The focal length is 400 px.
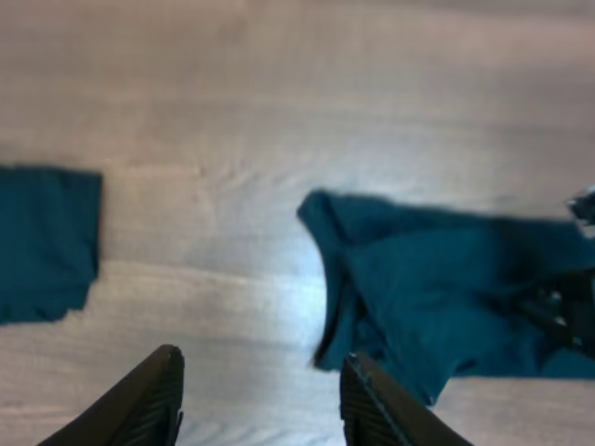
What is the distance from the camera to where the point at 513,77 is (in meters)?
0.53

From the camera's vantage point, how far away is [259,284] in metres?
0.46

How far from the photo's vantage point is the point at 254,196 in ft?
1.56

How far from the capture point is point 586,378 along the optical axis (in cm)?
46.7

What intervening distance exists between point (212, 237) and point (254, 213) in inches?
2.21

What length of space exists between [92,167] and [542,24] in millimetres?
602

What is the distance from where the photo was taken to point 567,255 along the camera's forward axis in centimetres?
47.5

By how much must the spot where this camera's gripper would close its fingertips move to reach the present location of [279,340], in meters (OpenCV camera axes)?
(-0.012, 0.096, 0.352)

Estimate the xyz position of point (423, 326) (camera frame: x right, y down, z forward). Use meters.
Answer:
(0.134, 0.112, 0.445)

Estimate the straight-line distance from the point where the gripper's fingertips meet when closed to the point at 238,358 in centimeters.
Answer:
36.8

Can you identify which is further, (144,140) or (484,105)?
(484,105)

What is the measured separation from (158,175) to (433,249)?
0.33 m

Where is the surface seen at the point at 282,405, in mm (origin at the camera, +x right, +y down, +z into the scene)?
(-17, 198, 434)

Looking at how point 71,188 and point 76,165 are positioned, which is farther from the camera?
point 76,165

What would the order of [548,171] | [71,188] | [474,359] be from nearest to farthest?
[71,188]
[474,359]
[548,171]

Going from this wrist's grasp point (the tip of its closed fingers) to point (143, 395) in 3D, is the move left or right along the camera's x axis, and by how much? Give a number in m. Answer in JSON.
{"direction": "left", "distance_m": 0.017}

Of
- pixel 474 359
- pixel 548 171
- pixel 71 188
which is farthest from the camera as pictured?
pixel 548 171

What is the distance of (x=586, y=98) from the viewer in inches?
20.94

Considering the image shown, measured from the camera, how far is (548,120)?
522 mm

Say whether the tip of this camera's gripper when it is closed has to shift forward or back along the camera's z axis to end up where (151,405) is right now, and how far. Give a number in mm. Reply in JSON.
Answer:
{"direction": "back", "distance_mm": 25}

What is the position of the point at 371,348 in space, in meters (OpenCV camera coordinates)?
(0.079, 0.137, 0.446)

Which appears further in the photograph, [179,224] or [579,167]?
[579,167]

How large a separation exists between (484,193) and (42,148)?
0.54 metres

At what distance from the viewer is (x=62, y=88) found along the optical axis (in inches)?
18.92

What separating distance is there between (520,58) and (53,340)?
2.168ft

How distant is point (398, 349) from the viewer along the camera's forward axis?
0.44 metres

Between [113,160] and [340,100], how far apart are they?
0.942ft
